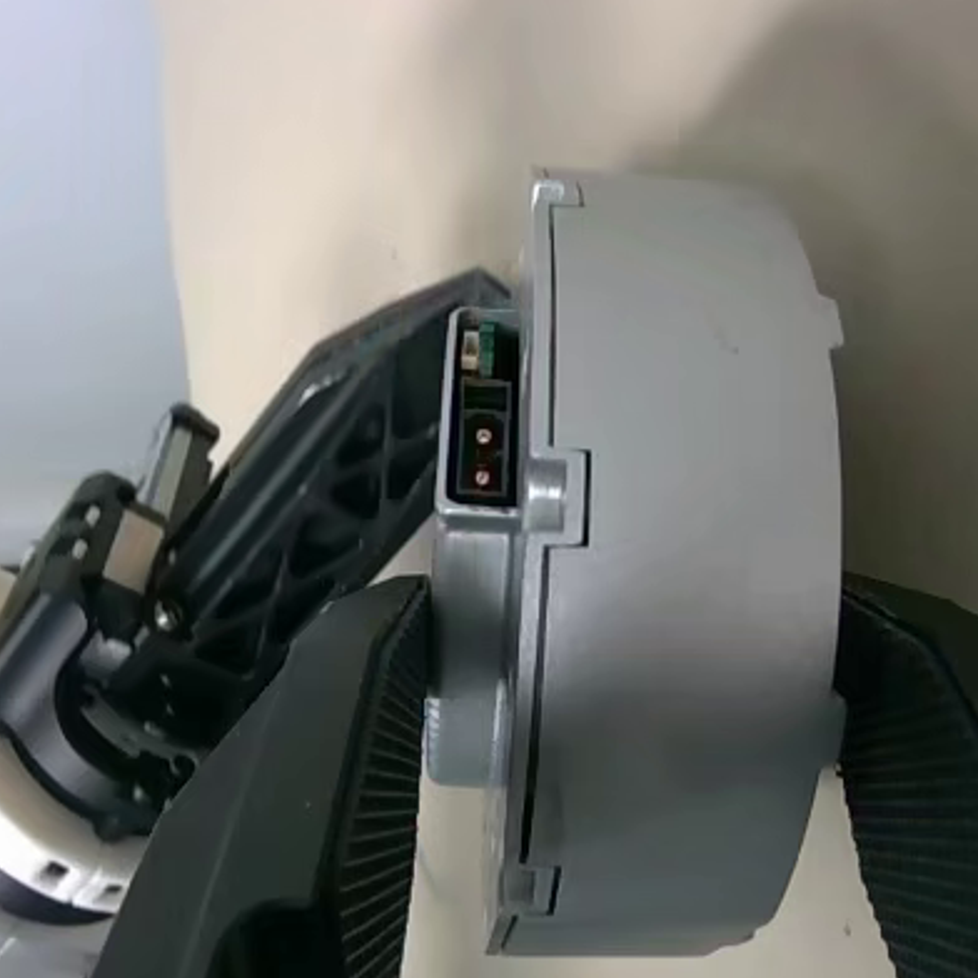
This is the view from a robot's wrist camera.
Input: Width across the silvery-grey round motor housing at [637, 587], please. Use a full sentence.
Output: The silvery-grey round motor housing at [637, 587] has a width of 36 millimeters.
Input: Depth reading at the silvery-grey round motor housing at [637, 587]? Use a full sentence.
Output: The picture puts the silvery-grey round motor housing at [637, 587] at a depth of 79 millimeters.
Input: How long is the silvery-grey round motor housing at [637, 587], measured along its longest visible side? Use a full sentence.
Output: The real-world length of the silvery-grey round motor housing at [637, 587] comes to approximately 77 millimeters.
